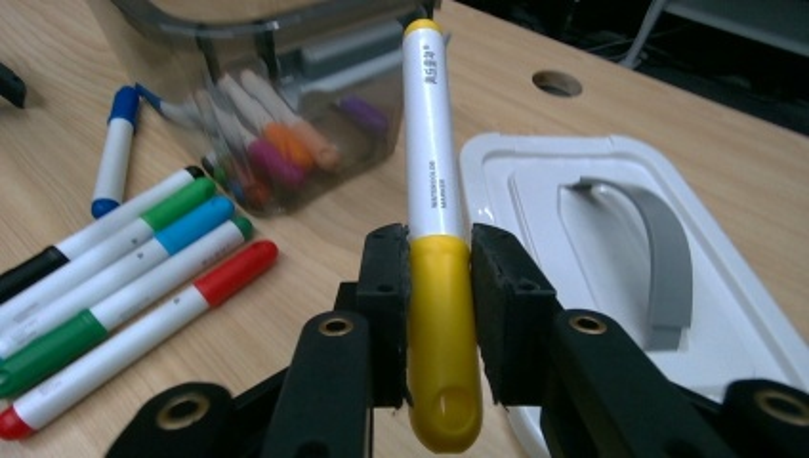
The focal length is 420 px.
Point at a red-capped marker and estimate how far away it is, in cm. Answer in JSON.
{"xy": [60, 392], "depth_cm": 17.8}
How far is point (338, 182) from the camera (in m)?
0.279
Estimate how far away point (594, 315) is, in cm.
7.1
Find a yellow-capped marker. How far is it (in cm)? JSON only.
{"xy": [441, 352], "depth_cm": 8.5}
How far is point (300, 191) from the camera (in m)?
0.258
